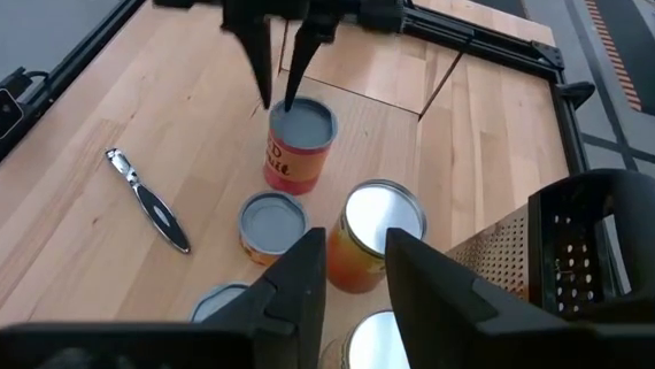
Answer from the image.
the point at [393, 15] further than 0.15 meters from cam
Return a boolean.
True
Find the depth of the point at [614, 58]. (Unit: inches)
I'd estimate 100.8 inches.
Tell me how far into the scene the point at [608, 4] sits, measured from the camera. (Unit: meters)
Maybe 2.975 meters.
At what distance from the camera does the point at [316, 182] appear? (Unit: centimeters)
Maybe 40.1 centimeters.
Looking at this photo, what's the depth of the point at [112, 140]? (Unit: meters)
It's roughly 0.437 meters from the lens.
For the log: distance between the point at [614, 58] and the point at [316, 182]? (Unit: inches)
I get 119.7 inches.
